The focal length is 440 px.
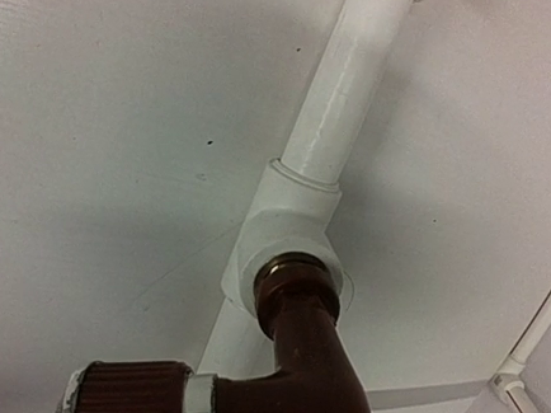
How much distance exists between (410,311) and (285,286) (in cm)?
18.5

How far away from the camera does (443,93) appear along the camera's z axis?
0.219 meters

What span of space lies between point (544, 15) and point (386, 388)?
301 millimetres

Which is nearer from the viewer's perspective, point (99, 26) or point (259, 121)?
point (99, 26)

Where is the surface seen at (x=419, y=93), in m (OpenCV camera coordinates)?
(0.074, -0.058, 0.211)

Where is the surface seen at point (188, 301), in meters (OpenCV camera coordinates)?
(-0.042, 0.046, 0.207)

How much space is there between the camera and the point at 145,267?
7.43 inches

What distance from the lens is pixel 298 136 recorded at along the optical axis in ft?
0.565

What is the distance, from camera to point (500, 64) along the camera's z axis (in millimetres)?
228

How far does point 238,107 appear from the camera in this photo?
17.5cm

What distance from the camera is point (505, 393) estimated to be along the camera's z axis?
413 mm

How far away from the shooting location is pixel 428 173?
238 millimetres

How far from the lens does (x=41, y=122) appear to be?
0.144m

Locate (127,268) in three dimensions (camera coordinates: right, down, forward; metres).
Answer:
(-0.066, 0.027, 0.185)

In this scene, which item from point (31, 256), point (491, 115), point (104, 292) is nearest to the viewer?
point (31, 256)

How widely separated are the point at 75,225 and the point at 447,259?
0.770 ft

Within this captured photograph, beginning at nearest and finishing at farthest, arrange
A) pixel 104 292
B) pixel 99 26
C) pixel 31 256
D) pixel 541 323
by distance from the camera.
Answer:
pixel 99 26, pixel 31 256, pixel 104 292, pixel 541 323

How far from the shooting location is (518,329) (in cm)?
40.6

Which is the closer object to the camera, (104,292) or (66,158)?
(66,158)

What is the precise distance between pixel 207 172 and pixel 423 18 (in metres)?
0.127

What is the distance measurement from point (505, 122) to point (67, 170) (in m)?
0.249

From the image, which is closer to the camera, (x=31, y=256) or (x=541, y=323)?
(x=31, y=256)

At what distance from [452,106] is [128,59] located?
169mm
